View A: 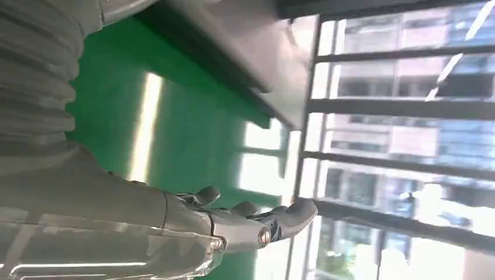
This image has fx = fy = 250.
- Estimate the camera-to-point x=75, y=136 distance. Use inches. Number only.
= 11
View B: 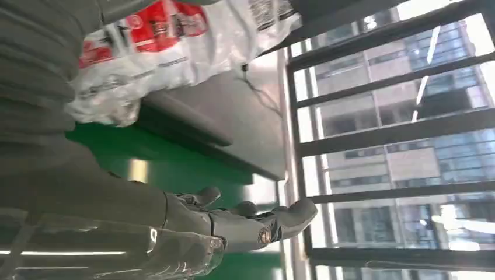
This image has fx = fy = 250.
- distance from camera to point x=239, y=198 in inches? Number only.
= 23
